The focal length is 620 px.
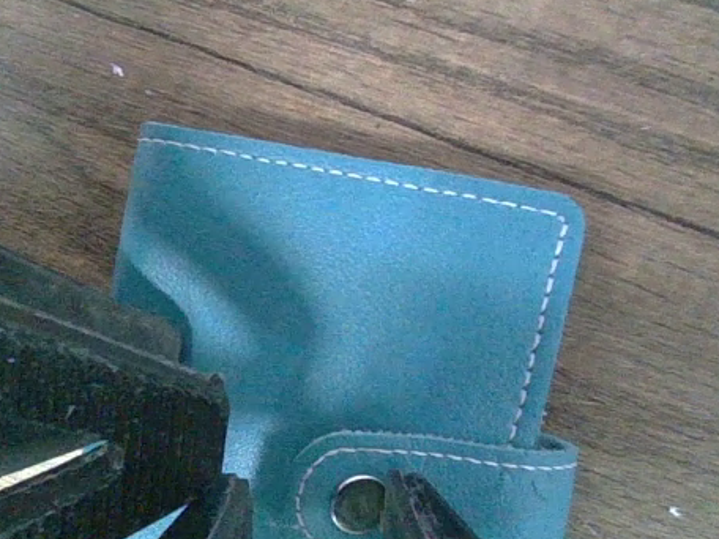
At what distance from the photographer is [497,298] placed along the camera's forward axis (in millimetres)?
99

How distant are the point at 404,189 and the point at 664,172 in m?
0.047

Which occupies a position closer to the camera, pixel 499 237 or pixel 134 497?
pixel 134 497

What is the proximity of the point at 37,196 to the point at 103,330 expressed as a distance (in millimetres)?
39

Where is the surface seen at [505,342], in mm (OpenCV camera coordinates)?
(23, 12, 99)

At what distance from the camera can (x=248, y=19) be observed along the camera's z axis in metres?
0.116

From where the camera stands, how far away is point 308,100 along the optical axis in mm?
115

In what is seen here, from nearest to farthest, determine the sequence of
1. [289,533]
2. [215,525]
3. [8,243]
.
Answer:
[215,525] < [289,533] < [8,243]

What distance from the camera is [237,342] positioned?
0.101 metres

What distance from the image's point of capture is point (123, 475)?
7.0 centimetres

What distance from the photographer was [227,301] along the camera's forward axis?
10.1 centimetres

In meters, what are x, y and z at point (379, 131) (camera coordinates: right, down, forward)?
(0.003, -0.025, 0.114)

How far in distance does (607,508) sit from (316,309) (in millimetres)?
63

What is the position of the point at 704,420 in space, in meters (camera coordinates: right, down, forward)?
(0.059, 0.026, 0.110)

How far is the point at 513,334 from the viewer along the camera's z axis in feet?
0.326

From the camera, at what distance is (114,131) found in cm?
11.6

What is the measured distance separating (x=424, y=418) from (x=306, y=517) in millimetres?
24

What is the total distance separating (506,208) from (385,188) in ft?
0.063

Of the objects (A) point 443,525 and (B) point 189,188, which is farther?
(B) point 189,188

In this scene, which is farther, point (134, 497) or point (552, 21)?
point (552, 21)

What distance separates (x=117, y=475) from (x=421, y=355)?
0.049 metres

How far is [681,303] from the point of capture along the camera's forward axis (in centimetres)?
11.1

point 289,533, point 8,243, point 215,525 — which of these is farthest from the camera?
point 8,243
